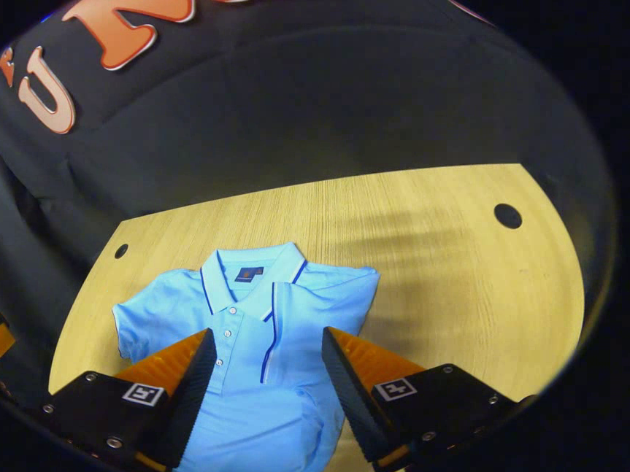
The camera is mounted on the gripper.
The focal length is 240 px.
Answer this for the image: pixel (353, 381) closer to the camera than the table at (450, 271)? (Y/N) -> Y.
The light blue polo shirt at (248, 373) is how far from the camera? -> 214 mm.
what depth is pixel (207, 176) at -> 400 mm.
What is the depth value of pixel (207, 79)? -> 212 mm.
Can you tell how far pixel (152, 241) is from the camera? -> 436 mm.
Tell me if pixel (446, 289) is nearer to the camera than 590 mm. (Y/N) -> Y.
